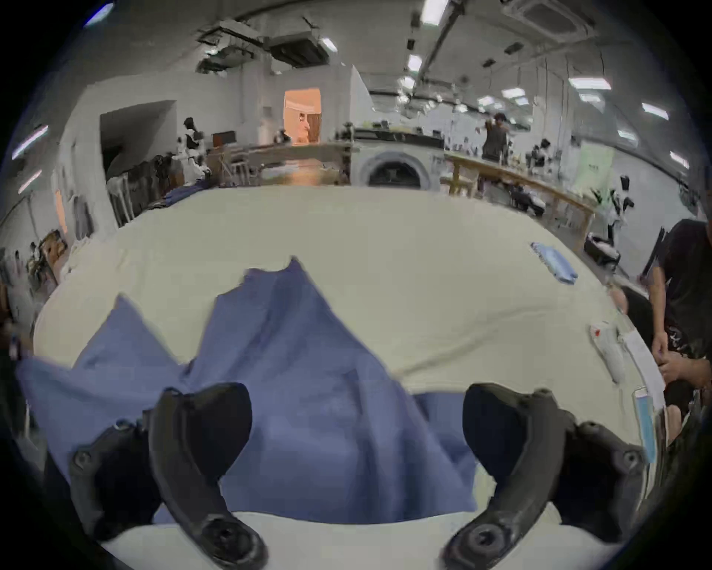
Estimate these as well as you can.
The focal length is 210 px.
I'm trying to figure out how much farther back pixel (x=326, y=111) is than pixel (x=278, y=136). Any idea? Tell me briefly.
Pixel (x=326, y=111) is farther by 177 centimeters.

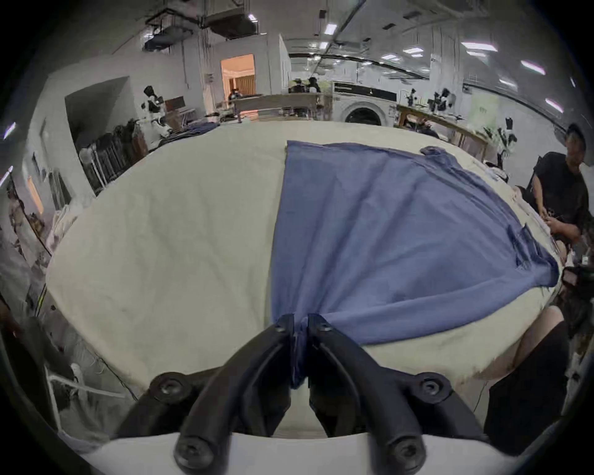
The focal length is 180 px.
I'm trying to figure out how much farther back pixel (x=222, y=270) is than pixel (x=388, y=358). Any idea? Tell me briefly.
Pixel (x=222, y=270) is farther by 5 centimeters.

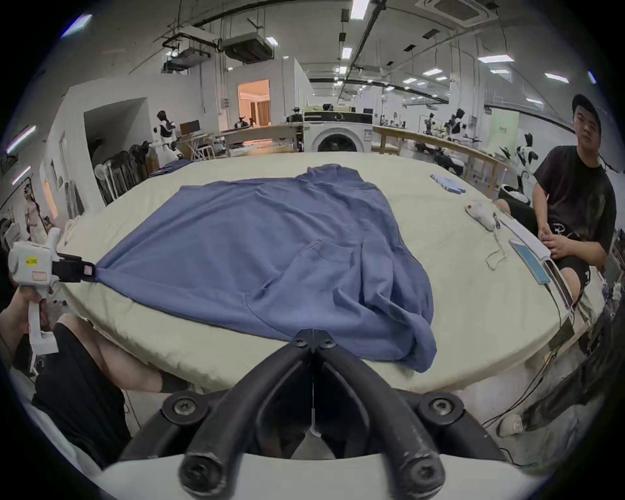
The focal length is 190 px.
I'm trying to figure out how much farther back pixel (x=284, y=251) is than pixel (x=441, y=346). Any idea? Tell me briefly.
Pixel (x=284, y=251) is farther by 12 centimeters.

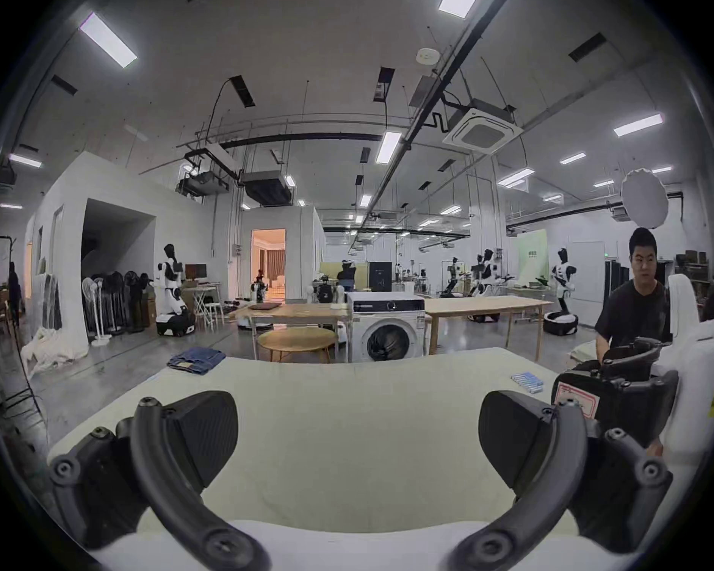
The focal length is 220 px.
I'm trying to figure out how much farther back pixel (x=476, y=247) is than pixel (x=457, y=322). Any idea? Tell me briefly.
Pixel (x=476, y=247) is farther by 191 centimeters.

